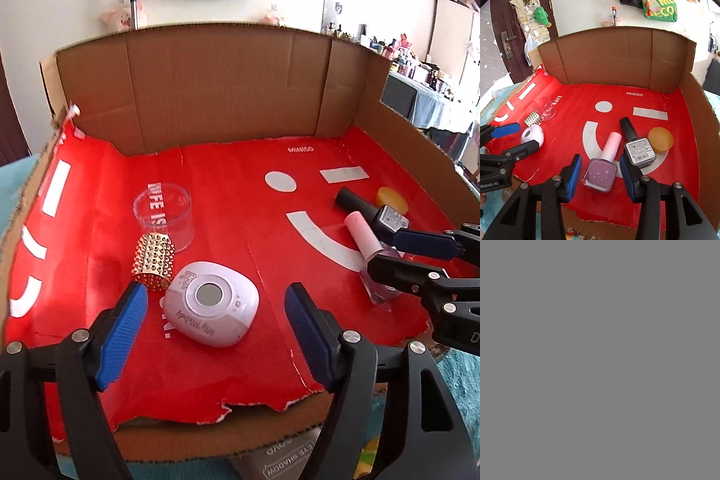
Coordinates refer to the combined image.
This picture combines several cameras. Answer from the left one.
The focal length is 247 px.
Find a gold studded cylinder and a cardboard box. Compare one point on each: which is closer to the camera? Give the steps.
Gold studded cylinder: pixel (153, 263), depth ≈ 14.2 cm
Cardboard box: pixel (217, 87), depth ≈ 22.2 cm
Depths: 14.2 < 22.2
Closer to the camera: gold studded cylinder
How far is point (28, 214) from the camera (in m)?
0.121
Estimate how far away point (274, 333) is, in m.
0.135
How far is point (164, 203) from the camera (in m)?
0.209
